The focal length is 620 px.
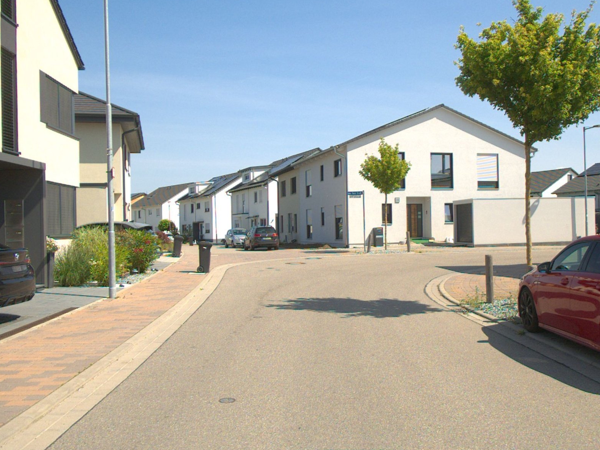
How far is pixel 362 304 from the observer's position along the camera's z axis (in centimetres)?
1243

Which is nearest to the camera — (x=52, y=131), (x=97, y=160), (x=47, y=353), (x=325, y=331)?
(x=47, y=353)

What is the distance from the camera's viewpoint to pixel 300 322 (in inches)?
392

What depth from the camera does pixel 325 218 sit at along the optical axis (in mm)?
42237

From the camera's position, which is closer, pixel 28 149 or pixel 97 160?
pixel 28 149

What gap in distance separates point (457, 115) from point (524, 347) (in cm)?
3329

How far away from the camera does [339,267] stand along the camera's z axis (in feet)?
73.9

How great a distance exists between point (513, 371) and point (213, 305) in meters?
6.87

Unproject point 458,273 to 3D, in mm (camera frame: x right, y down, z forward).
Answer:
(5170, 1500, 19921)

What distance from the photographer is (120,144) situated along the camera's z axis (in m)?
28.0

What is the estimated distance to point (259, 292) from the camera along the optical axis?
14.4 meters

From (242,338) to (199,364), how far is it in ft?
5.70

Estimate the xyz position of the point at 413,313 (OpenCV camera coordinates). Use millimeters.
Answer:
(2040, 1524, 11033)

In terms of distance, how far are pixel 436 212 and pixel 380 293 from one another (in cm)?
2598

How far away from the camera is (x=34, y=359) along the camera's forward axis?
7.18 meters

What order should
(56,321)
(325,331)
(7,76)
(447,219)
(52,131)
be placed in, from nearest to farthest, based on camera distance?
(325,331) → (56,321) → (7,76) → (52,131) → (447,219)

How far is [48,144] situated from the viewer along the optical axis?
1772 cm

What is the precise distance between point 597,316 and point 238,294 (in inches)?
338

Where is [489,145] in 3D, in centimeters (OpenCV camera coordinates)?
(1251, -497, 4019)

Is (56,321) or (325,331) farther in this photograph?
(56,321)

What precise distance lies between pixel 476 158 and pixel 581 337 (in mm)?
34043

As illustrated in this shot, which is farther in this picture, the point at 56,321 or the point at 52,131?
the point at 52,131

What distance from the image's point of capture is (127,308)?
11470 mm
